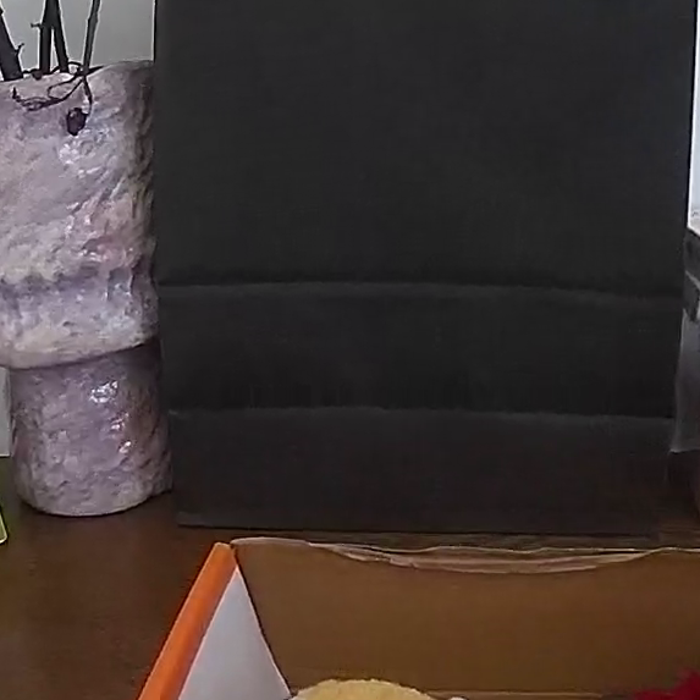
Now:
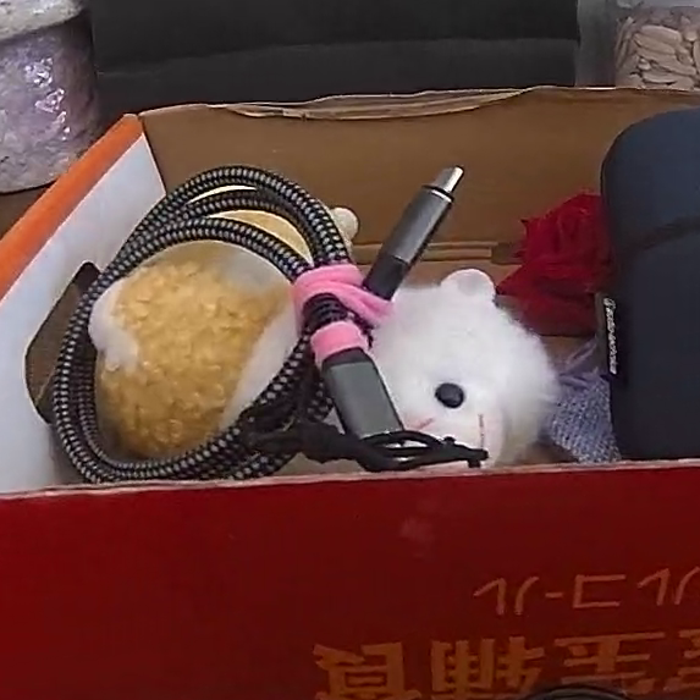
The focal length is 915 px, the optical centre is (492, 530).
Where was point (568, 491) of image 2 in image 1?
out of view
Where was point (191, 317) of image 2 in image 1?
out of view
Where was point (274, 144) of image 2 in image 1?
[377, 586]
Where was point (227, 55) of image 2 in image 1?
[307, 410]
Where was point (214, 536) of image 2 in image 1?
out of view
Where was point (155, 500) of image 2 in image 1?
out of view
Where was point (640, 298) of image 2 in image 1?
out of view
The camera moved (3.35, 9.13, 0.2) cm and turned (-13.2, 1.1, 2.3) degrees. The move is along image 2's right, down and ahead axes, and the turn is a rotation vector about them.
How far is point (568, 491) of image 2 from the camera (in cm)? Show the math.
In image 1: out of view, so can't triangulate
Estimated depth ≈ 13.3 cm
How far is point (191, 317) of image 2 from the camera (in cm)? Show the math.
In image 1: out of view, so can't triangulate
Estimated depth ≈ 20.6 cm
